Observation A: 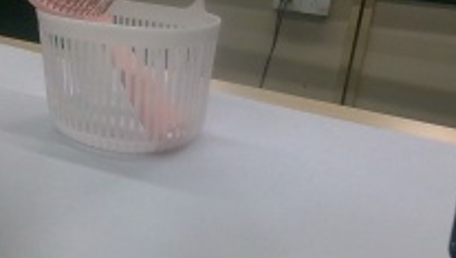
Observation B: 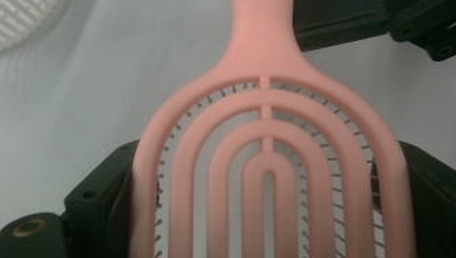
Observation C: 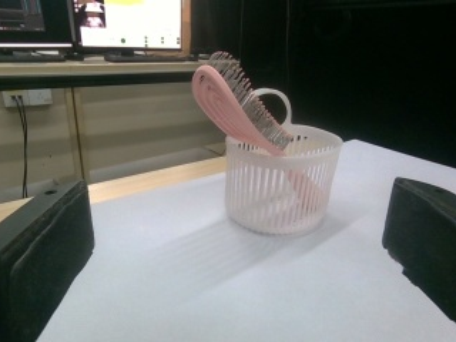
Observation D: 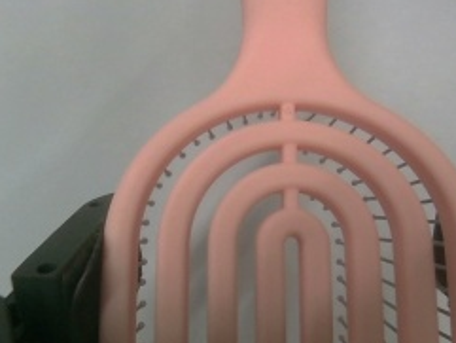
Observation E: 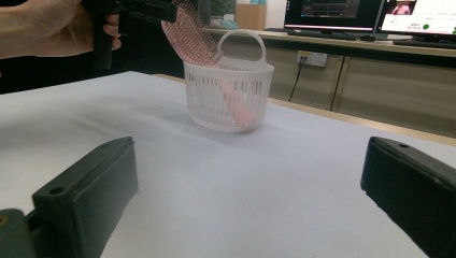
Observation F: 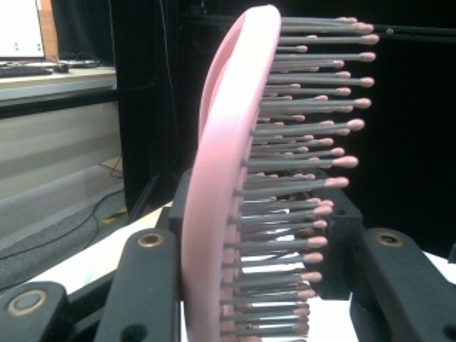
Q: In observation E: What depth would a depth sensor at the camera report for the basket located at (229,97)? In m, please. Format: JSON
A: {"result_m": 0.319}
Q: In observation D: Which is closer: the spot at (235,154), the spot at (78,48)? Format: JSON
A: {"result": "spot at (235,154)"}
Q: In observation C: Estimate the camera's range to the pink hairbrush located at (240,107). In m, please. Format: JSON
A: {"result_m": 0.253}
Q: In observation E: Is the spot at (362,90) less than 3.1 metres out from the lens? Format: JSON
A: {"result": true}
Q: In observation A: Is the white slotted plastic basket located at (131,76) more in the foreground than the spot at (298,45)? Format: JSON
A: {"result": true}
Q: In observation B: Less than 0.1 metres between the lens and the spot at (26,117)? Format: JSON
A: {"result": false}
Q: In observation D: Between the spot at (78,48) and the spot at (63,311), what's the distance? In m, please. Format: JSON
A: {"result_m": 0.134}
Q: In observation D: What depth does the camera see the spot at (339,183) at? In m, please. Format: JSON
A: {"result_m": 0.073}
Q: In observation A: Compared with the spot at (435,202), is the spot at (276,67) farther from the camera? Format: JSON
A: {"result": true}
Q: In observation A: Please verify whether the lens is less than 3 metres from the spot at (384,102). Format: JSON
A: {"result": true}
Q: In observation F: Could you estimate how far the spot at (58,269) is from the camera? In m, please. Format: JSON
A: {"result_m": 0.433}
